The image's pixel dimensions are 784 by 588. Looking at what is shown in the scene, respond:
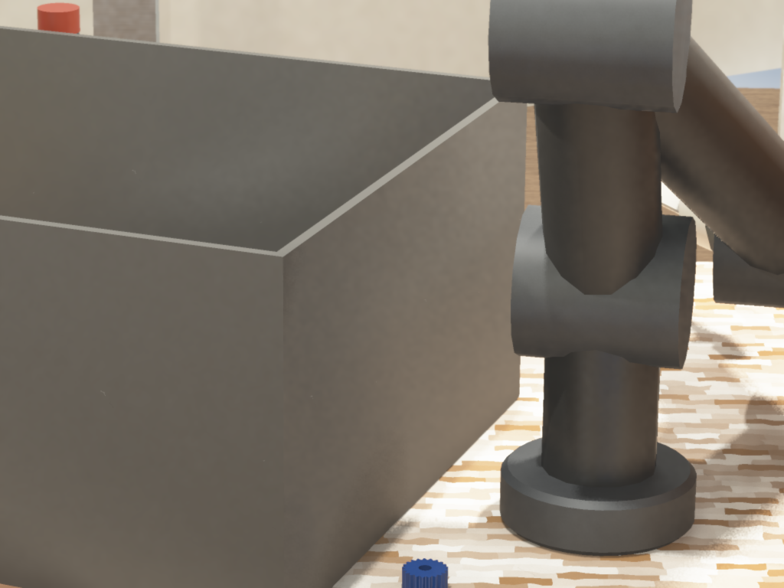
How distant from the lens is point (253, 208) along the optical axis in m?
1.904

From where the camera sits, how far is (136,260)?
4.885ft

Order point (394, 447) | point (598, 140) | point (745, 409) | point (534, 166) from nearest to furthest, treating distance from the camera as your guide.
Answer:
point (598, 140) < point (394, 447) < point (745, 409) < point (534, 166)

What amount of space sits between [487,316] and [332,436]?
0.261 m

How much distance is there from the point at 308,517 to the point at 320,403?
0.064 metres

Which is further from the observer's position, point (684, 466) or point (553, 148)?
point (684, 466)

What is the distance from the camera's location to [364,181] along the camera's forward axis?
186.6 centimetres

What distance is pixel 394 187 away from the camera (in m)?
1.600

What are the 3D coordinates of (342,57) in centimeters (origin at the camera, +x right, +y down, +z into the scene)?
(-10.3, -49.0, 574.7)

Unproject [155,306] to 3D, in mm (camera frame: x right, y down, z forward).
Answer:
(-128, 7, 1494)

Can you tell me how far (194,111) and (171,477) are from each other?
0.439 meters

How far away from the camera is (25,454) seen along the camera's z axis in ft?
5.098

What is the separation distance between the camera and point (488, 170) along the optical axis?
1.757 m

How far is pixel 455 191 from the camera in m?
1.702

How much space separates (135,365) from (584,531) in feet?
0.975

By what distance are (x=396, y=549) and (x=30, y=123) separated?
1.586 ft

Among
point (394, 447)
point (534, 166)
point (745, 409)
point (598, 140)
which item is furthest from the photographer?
point (534, 166)

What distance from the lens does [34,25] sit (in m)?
5.359

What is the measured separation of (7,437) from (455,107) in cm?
42.6

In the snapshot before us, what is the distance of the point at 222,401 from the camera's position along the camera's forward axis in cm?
149.6

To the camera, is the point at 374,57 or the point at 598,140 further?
the point at 374,57

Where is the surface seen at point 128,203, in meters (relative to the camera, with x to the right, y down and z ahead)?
(-0.185, -0.064, 1.940)
